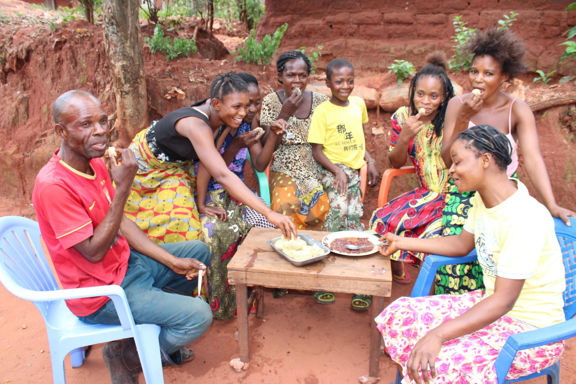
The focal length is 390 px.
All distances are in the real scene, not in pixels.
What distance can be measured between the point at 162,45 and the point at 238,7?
3192 mm

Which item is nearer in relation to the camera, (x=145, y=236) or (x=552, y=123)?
(x=145, y=236)

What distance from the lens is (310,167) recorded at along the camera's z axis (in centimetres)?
364

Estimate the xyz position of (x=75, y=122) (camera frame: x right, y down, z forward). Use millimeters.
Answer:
(-1082, -352, 1987)

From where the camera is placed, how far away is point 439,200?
2.97m

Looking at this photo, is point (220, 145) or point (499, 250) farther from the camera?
point (220, 145)

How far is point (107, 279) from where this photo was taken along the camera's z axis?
2.06 metres

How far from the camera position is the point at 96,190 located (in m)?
2.11

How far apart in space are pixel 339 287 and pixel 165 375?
51.0 inches

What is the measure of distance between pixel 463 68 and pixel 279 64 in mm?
2545

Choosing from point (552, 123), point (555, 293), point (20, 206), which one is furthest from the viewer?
point (20, 206)

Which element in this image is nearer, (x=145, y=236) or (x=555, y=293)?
(x=555, y=293)

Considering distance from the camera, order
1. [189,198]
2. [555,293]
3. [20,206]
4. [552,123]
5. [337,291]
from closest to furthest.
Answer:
[555,293] < [337,291] < [189,198] < [552,123] < [20,206]

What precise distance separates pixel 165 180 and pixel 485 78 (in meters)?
2.49

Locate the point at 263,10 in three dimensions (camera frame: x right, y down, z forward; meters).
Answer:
(-0.47, -3.51, 7.55)

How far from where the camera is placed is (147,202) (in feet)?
9.89

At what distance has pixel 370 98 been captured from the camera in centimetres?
474

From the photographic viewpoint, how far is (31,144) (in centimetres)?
503

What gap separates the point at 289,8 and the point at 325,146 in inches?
116

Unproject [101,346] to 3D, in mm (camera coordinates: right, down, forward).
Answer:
(-1323, 1095, 2768)

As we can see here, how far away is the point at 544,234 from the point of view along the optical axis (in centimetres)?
175

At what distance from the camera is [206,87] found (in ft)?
15.2

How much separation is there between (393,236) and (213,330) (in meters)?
1.55
